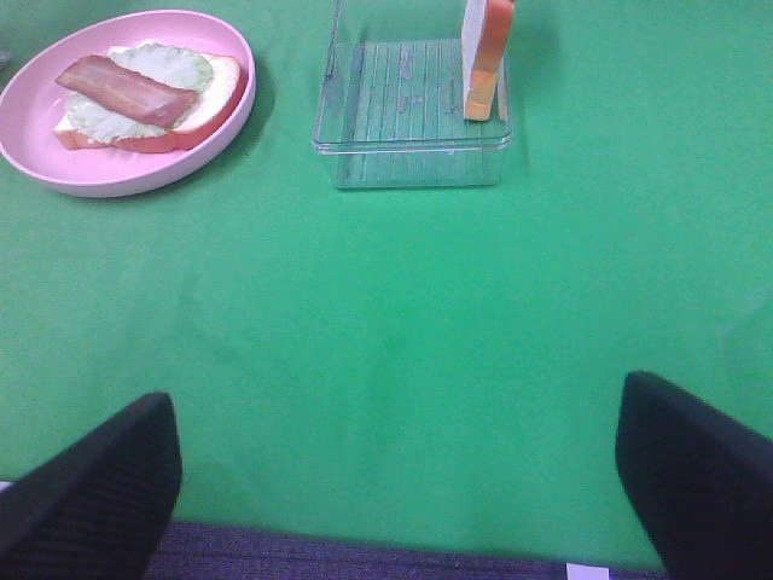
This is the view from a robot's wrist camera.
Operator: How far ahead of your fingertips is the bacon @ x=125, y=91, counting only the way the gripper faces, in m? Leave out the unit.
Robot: 0.38
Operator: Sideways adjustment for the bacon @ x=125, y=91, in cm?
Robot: left: 19
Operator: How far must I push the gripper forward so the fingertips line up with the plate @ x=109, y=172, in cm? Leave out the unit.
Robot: 36
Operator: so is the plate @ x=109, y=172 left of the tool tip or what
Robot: Yes
